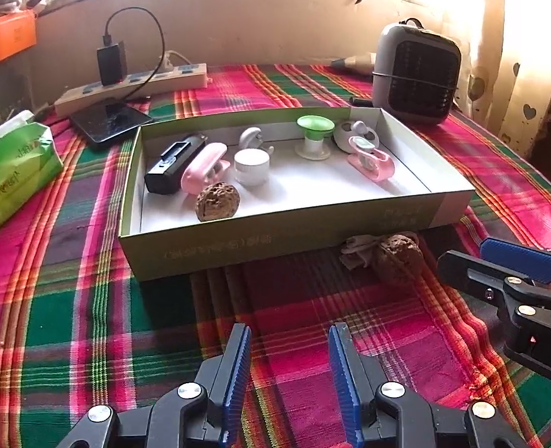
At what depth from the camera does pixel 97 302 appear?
0.151 meters

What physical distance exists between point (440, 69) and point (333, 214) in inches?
11.93

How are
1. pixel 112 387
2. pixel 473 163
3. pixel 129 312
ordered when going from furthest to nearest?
1. pixel 473 163
2. pixel 129 312
3. pixel 112 387

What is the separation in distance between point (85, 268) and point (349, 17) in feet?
2.213

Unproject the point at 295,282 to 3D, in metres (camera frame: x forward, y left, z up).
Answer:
(0.170, -0.011, -0.033)

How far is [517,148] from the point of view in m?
0.739

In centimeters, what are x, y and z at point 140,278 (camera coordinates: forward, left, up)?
(15.7, 7.6, -2.9)

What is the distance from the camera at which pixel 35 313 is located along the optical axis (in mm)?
140

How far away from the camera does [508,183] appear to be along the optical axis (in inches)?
11.25

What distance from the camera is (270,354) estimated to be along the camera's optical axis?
0.450 ft

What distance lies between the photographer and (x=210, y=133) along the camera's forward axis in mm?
265

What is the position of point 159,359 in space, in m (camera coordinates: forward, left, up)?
(0.131, 0.058, -0.065)

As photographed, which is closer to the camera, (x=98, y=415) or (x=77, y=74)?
(x=98, y=415)

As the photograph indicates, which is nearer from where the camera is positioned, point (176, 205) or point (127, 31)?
point (176, 205)

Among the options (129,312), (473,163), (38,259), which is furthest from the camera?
(473,163)

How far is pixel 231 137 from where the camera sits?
27.3cm

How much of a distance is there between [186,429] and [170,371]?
74 mm

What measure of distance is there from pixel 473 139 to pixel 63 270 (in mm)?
509

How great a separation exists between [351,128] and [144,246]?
219 mm

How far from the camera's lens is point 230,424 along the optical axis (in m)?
0.068

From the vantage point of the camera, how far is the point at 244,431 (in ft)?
0.355

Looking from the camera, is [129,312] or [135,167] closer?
[129,312]

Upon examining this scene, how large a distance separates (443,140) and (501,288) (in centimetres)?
30.3
